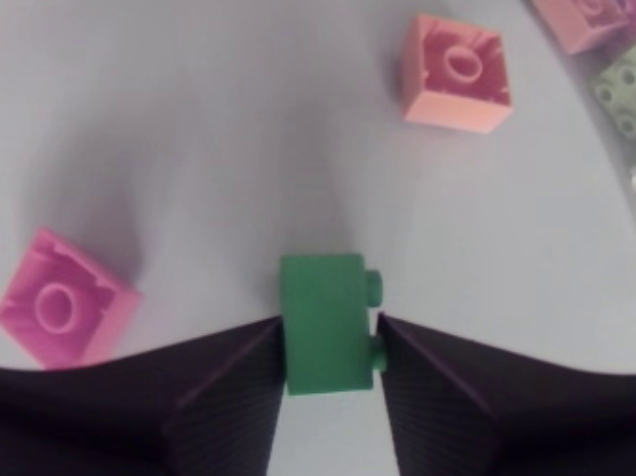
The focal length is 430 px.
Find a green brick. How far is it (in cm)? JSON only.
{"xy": [329, 287], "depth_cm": 9.9}
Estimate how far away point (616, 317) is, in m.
0.14
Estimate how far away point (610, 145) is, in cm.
15.3
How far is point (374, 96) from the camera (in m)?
0.14
